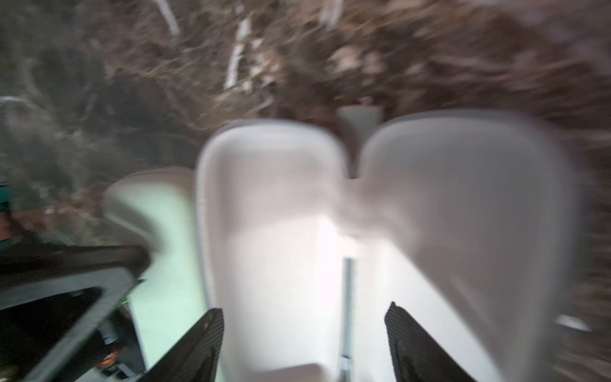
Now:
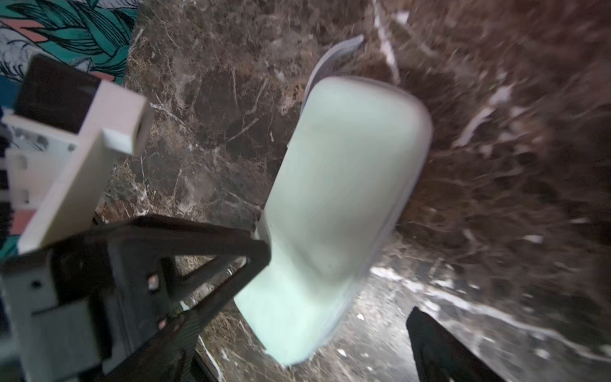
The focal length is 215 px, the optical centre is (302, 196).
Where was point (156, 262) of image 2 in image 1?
moved
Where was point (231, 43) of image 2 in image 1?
[46, 15]
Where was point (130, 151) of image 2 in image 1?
moved
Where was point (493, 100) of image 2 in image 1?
[240, 36]
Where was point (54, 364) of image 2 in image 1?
out of view
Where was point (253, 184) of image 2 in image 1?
[112, 160]
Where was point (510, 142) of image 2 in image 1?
[260, 76]
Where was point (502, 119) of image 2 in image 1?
[250, 54]
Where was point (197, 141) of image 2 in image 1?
[60, 129]
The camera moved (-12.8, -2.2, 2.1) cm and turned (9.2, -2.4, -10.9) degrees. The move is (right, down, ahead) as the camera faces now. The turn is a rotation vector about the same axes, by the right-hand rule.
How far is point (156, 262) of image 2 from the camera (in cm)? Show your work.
Match in image 1: it moved, so can't triangulate
Depth ~ 10.3 cm
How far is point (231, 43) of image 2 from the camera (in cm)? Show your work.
Match in image 1: (46, 15)
Lens distortion: small, but non-square pixels can throw off triangulation
Depth ~ 21.6 cm
